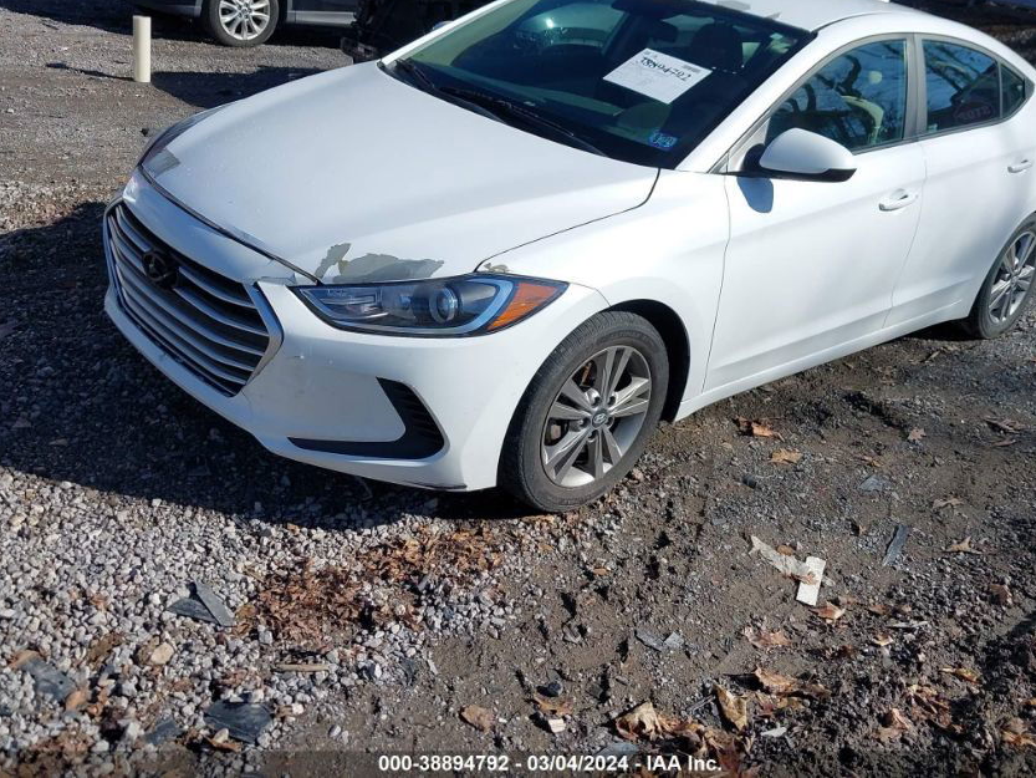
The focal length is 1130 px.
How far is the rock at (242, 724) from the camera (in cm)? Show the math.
Endpoints: (204, 717), (271, 722)
Physical span ≈ 16.9 cm
Span in pixels = √((271 − 204)² + (722 − 717)²) = 67 px
Distance = focal length × physical span / span in pixels = 1130 × 16.9 / 67 = 285.0 cm
